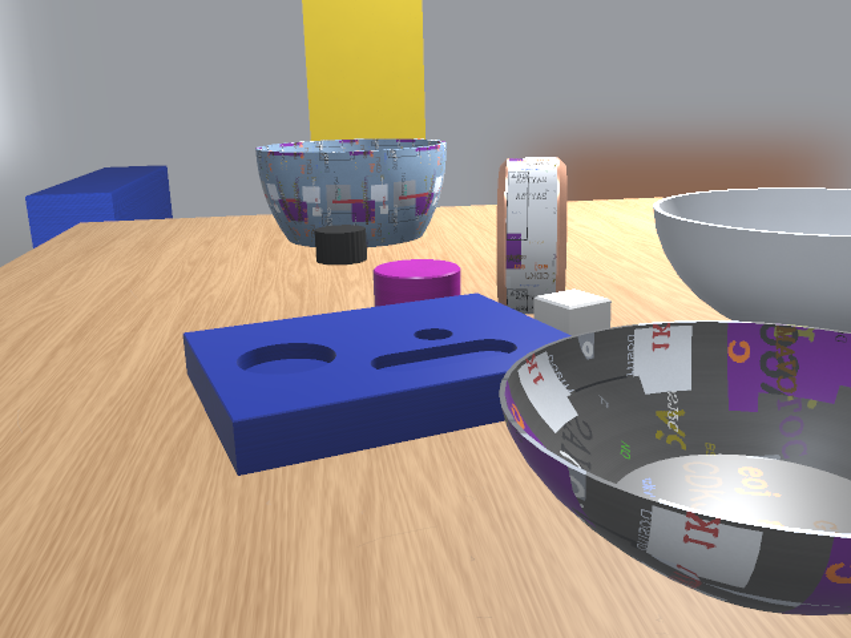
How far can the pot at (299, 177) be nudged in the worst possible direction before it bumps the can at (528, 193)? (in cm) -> Approximately 16.8cm.
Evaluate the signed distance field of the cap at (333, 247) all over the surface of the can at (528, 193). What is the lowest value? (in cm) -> Approximately 14.3cm.
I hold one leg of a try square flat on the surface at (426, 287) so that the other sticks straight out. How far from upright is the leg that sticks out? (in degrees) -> Approximately 90 degrees.
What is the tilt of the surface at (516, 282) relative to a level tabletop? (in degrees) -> Approximately 67 degrees.
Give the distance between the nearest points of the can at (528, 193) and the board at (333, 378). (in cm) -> Approximately 1.0cm.
